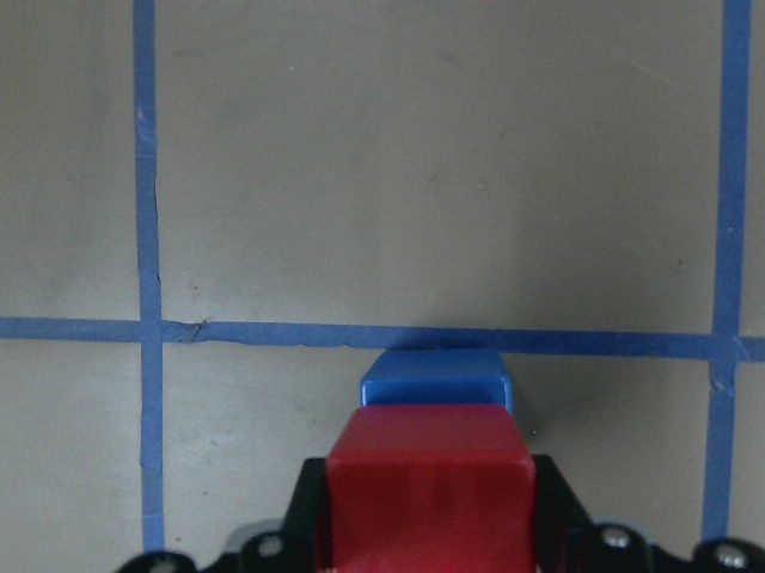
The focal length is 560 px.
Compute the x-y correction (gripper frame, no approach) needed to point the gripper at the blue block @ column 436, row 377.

Right 0.5cm; up 2.5cm.

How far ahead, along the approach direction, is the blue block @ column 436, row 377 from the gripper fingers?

Roughly 2.6cm.

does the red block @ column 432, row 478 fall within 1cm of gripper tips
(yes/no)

No.

